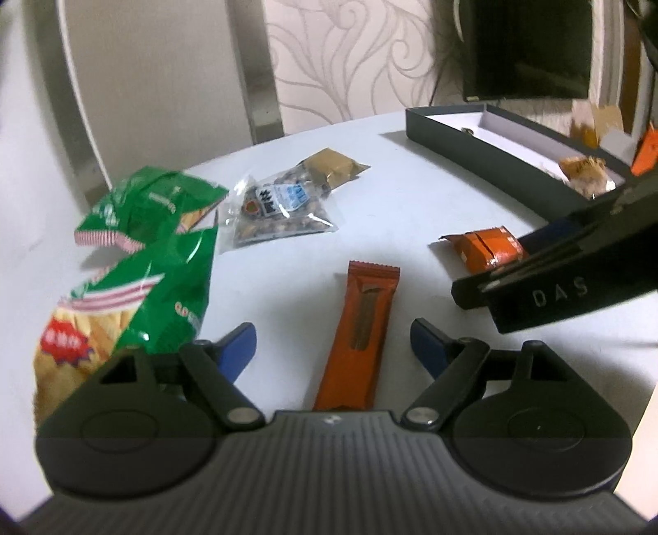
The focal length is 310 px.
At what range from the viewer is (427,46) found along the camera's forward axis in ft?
1.950

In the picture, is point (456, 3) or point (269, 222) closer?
point (269, 222)

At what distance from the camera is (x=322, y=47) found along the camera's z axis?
0.512 metres

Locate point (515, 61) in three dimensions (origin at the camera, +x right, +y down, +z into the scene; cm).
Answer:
(51.5, -54.0, 62.2)

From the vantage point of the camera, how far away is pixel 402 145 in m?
0.388

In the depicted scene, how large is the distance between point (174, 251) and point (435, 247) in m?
0.178

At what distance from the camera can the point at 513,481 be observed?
0.035 m

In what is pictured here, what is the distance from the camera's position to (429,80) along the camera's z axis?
25.65 inches

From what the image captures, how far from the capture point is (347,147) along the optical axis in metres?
0.396

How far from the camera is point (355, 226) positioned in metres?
0.252

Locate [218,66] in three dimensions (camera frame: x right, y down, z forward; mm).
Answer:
(-191, -309, 412)

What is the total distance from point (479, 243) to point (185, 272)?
17.6 cm

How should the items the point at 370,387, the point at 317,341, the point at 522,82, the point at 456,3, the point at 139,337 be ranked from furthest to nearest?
the point at 522,82 → the point at 456,3 → the point at 317,341 → the point at 370,387 → the point at 139,337

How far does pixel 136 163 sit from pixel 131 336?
1.506ft

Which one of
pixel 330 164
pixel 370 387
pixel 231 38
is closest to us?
pixel 370 387

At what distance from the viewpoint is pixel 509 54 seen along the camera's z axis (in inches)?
23.57

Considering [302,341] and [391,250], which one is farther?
[391,250]

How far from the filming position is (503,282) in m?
0.105

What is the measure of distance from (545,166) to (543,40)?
738mm

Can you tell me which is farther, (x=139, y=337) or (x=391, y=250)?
(x=391, y=250)

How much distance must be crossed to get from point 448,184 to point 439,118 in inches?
7.05

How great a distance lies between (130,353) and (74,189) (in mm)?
565

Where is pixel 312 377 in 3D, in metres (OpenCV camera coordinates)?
(-0.011, 0.066, 0.152)
